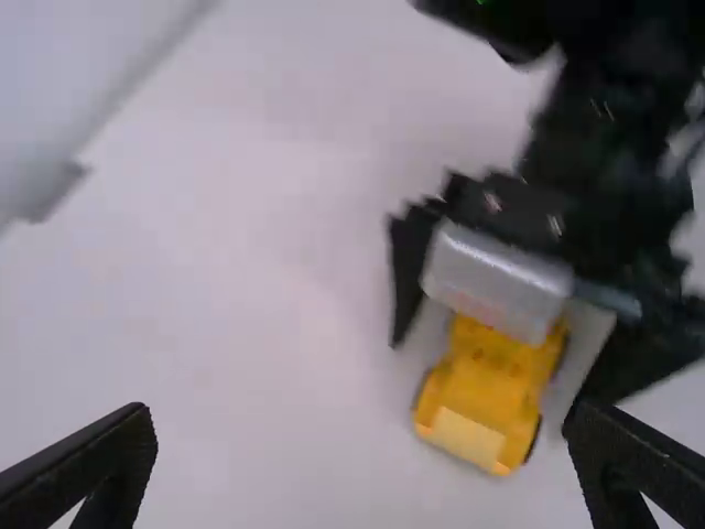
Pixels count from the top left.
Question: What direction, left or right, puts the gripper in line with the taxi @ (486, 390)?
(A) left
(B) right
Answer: (B)

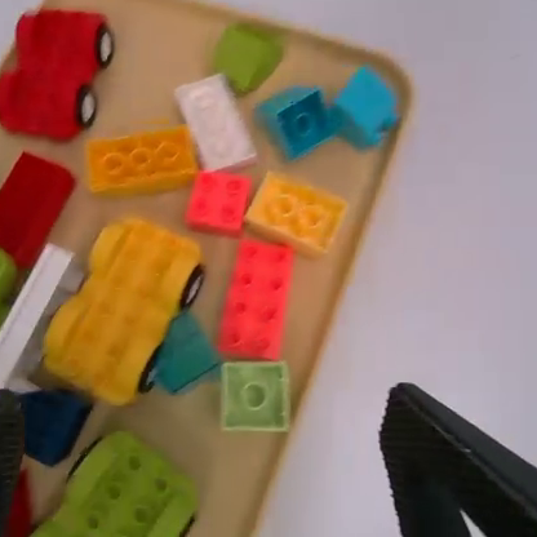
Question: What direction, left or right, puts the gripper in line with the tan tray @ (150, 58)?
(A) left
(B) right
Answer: (A)

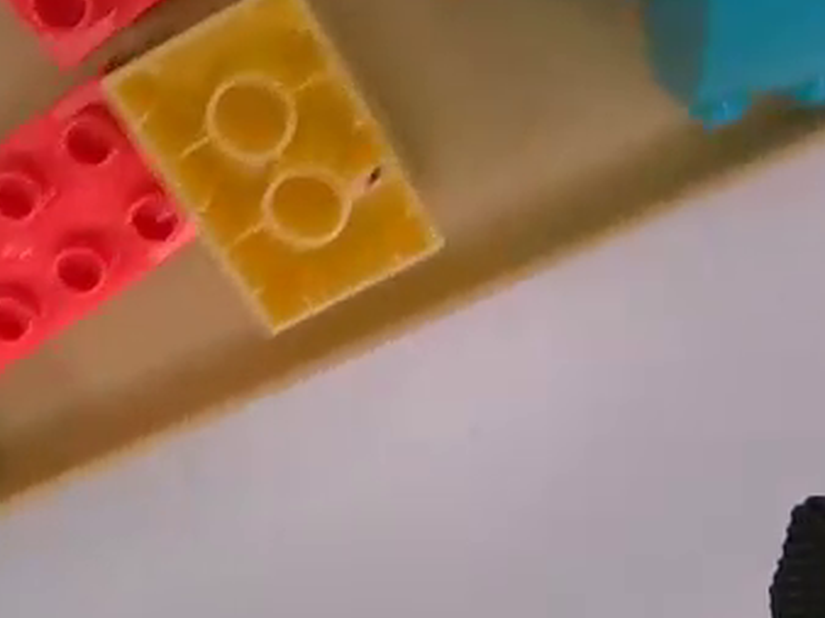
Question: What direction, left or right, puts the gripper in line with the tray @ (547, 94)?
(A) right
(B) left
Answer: (A)

